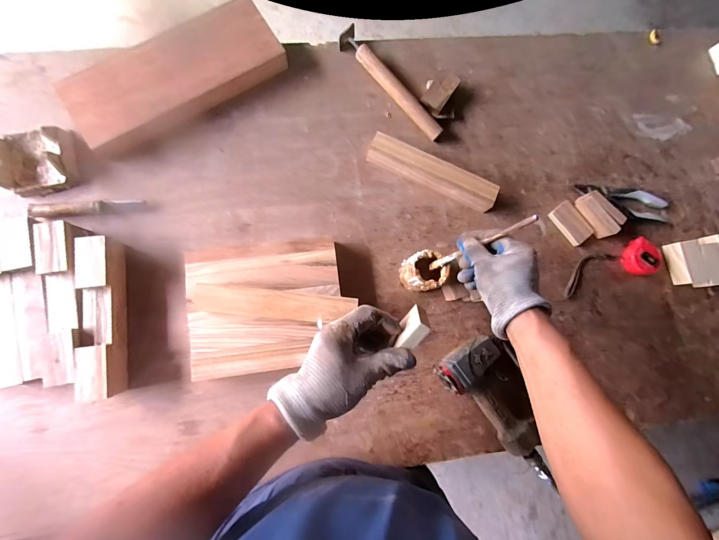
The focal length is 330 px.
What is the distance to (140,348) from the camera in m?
0.56

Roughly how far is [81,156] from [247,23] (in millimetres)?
380

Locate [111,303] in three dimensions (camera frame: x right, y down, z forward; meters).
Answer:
(-0.398, 0.054, 0.523)

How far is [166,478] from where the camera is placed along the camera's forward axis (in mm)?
280

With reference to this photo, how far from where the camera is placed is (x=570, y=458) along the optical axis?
1.055 ft

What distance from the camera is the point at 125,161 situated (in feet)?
1.94

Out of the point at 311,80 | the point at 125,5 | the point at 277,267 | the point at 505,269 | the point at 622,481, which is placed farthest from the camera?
the point at 125,5

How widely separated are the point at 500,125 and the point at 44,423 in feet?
3.20

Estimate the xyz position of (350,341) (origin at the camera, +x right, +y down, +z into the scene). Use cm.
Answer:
(-1.0, 7.8, 36.0)

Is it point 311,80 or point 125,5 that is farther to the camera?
point 125,5

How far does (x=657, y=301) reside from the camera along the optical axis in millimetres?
645

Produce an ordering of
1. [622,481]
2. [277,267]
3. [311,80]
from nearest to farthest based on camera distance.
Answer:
[622,481], [277,267], [311,80]

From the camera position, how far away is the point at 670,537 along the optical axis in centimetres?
25.7

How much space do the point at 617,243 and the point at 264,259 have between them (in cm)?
68.5

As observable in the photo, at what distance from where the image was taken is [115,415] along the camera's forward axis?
1.788 ft

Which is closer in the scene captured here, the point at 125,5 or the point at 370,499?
the point at 370,499

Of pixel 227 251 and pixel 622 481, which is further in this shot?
pixel 227 251

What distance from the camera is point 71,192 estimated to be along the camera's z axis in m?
0.58

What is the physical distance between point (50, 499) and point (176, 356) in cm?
28.4

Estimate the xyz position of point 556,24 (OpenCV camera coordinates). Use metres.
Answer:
(0.976, -1.214, 1.628)

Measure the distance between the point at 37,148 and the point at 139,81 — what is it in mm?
210

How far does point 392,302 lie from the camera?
607mm

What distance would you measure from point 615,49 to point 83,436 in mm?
1239
